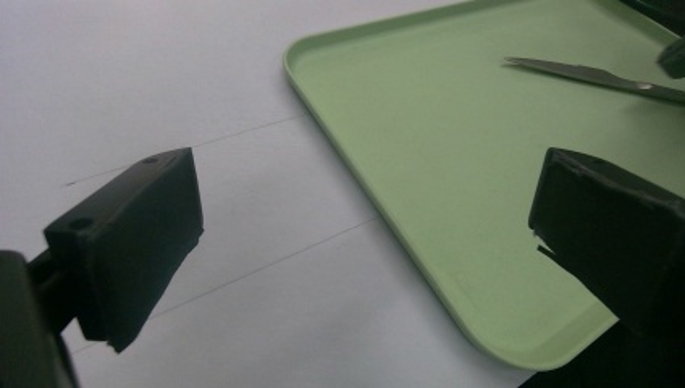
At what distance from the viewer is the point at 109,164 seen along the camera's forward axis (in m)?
0.209

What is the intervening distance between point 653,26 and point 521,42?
0.156 metres

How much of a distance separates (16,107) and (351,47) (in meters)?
0.235

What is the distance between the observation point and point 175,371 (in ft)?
0.515

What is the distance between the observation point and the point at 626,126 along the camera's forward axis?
0.273 m

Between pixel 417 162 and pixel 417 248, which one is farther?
pixel 417 162

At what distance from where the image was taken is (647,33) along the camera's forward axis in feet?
1.167

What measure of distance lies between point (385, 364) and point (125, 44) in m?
0.287

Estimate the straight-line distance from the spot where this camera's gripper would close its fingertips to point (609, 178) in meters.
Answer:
0.062

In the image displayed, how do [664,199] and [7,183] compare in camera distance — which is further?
[7,183]

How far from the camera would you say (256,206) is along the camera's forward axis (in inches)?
8.10

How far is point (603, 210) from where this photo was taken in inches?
2.85

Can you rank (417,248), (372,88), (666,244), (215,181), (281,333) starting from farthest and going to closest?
(372,88), (215,181), (417,248), (281,333), (666,244)

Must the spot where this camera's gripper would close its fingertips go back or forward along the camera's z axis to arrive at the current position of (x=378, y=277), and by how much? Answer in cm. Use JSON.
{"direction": "forward", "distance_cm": 8.3}

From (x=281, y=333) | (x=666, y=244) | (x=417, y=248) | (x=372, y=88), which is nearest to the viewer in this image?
(x=666, y=244)

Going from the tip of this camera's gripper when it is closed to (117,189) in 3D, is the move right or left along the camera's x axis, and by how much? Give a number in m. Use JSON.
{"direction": "left", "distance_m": 0.049}

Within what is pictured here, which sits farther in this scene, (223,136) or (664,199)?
(223,136)

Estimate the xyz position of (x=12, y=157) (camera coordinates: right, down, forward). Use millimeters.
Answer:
(-194, -22, 204)

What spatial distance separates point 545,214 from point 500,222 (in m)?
0.136

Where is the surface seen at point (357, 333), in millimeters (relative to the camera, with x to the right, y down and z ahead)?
(7, 69, 174)

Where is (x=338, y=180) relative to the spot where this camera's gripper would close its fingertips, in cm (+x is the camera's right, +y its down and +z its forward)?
(-0.7, -0.4, 11.4)

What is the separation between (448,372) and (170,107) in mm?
233

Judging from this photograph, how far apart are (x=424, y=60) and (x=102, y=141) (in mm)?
242

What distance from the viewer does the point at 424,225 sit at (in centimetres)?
21.0

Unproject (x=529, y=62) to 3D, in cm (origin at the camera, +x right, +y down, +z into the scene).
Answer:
(16.1, -11.4, 30.1)

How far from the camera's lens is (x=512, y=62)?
11.88 inches

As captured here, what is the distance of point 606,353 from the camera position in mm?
176
